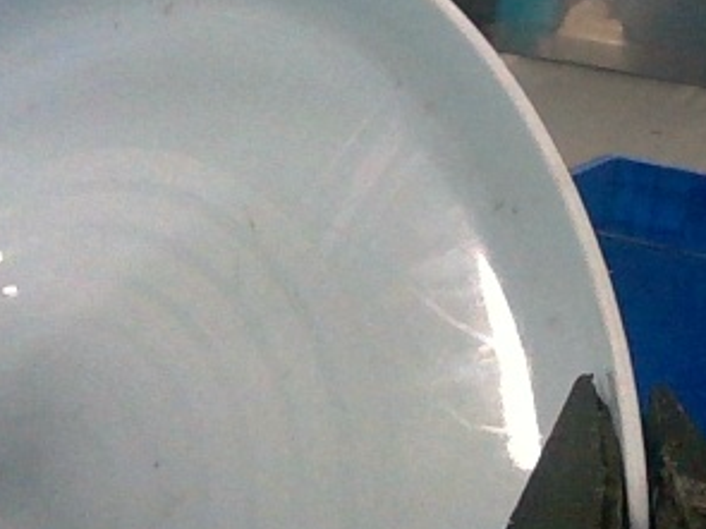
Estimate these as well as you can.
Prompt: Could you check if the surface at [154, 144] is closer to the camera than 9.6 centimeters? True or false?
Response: false

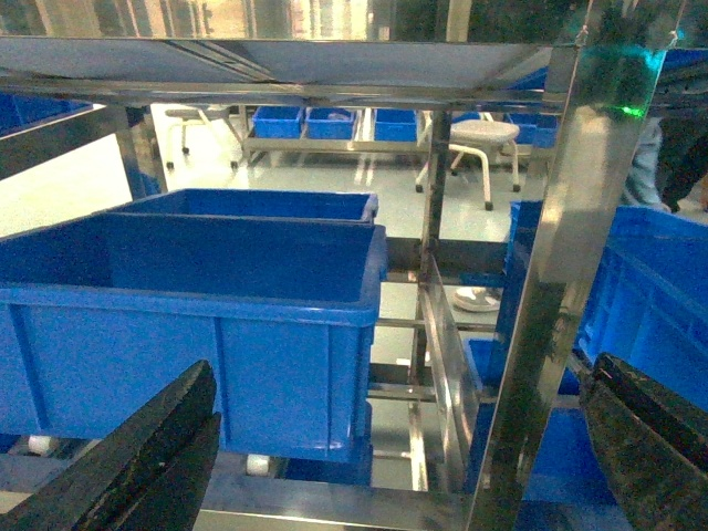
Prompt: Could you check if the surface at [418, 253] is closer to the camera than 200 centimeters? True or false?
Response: true

